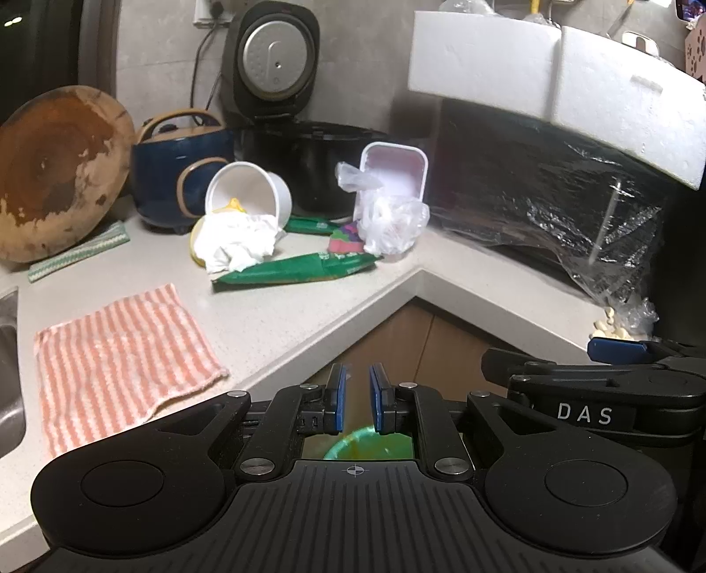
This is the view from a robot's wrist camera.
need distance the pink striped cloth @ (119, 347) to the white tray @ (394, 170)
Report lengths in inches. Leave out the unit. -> 20.7
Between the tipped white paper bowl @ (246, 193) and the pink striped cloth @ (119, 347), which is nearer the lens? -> pink striped cloth
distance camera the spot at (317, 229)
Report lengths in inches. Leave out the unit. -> 21.7
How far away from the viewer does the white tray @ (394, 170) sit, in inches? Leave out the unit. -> 22.6
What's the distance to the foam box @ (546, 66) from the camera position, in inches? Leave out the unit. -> 14.5
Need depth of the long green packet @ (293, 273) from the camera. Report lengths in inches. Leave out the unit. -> 16.9
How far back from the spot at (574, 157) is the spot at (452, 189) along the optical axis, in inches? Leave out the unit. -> 6.6
